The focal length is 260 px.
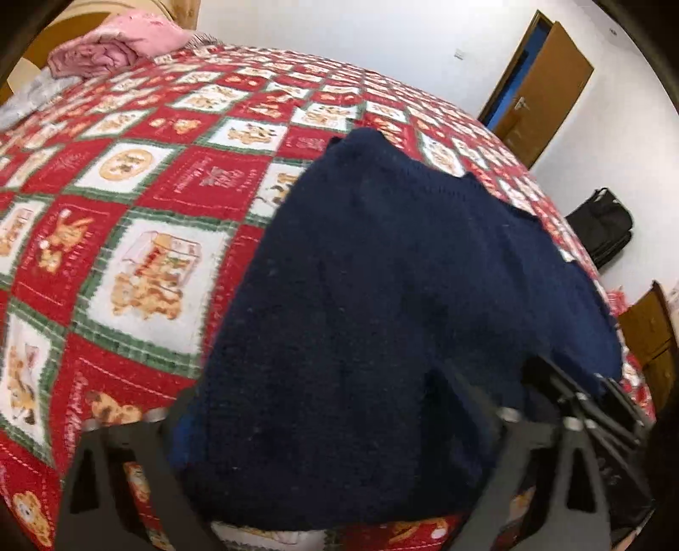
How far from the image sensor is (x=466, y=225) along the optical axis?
0.546 ft

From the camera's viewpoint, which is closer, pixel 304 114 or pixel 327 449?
pixel 327 449

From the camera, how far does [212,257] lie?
0.134 metres

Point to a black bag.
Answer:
(601, 227)

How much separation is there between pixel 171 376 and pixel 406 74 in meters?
2.370

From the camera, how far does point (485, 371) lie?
0.121 metres

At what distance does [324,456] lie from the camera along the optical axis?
0.081 metres

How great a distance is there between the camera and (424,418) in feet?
0.311

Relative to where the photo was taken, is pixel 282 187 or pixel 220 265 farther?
pixel 282 187

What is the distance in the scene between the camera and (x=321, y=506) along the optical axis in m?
0.072

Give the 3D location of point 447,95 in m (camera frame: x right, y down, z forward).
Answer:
(1.000, -1.674, 1.611)

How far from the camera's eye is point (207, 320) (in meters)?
0.117

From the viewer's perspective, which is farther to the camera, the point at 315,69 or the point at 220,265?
the point at 315,69

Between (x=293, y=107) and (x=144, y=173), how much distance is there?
248mm

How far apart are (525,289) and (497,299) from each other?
5.1cm

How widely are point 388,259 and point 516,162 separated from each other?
89.9cm

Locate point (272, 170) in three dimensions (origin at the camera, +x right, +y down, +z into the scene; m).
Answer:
(-0.049, -0.099, 0.196)

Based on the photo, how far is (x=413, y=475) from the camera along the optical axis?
0.083m
